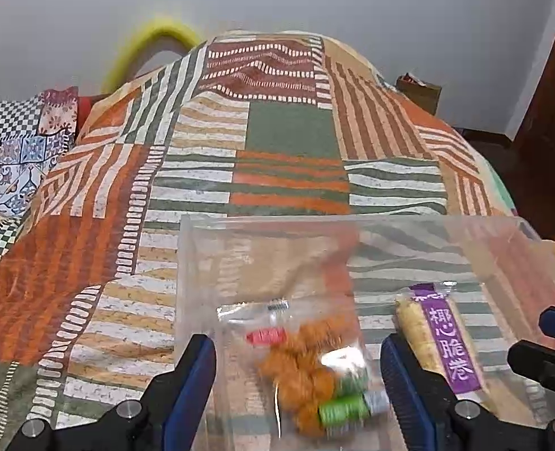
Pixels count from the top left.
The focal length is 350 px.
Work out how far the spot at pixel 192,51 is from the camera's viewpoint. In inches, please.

21.3

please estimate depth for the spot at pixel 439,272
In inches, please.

11.0

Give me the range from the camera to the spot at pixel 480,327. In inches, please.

9.1

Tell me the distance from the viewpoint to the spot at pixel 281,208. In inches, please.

12.6

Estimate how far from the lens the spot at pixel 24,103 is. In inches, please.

26.6

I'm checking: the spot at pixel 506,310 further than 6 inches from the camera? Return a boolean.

true

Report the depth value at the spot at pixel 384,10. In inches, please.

51.8

